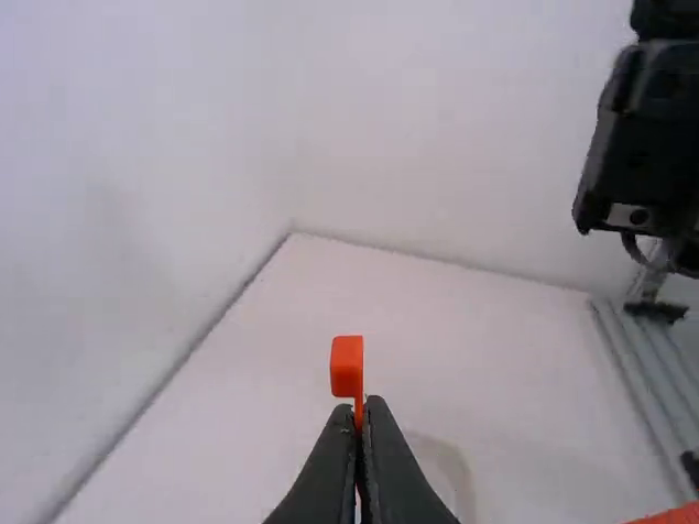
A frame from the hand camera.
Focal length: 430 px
Is the spot at pixel <603, 292> or is the spot at pixel <310, 360> the farther one from the camera?
Answer:
the spot at pixel <603, 292>
Compute the norm of the vector from the spot at pixel <122, 308> to the spot at pixel <603, 292>. No need to be exact.
Answer:
roughly 0.91 m
Can you tell me which is farther away, the spot at pixel <69, 143> or the spot at pixel <211, 232>?
Answer:
the spot at pixel <211, 232>
The spot at pixel <240, 211> is it farther from camera than the spot at pixel <40, 119>? Answer yes or no.
Answer:
yes
Distance of the spot at pixel <122, 308> from the lens? No need to be exact.
Answer:
roughly 0.49 m
